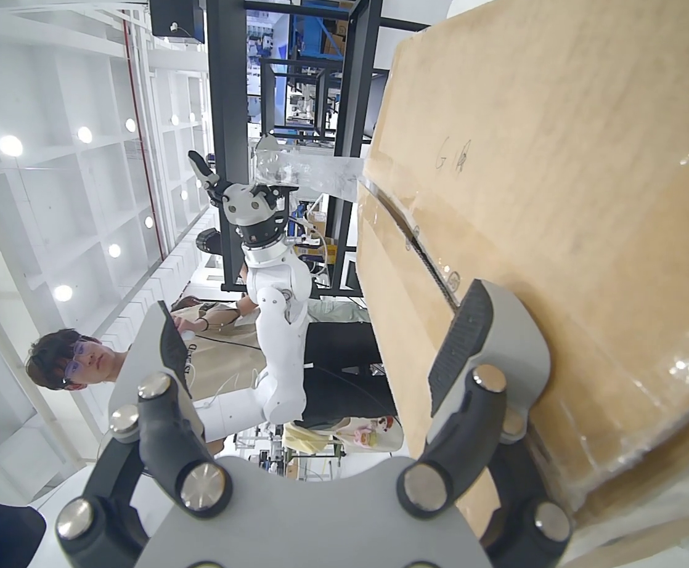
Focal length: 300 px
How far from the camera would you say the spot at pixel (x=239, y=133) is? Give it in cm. I'd estimate 82 cm.
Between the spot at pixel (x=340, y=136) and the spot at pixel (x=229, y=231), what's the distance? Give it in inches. Looks like 19 in.
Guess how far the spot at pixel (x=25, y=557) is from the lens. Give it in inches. I'd estimate 12 in.
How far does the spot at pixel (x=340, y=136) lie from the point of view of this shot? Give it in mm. About 961 mm.
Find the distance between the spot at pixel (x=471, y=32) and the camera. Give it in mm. The camera is 140 mm from the spot at pixel (x=471, y=32).
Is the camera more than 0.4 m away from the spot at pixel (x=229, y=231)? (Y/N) Y
